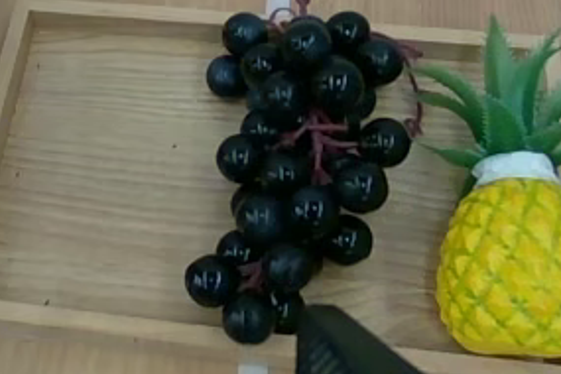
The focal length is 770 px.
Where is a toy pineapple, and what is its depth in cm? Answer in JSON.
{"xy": [522, 284], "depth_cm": 26.1}
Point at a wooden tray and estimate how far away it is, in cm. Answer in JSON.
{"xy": [97, 191], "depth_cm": 34.9}
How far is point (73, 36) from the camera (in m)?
0.389
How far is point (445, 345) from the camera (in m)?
0.307
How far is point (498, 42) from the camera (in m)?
0.312
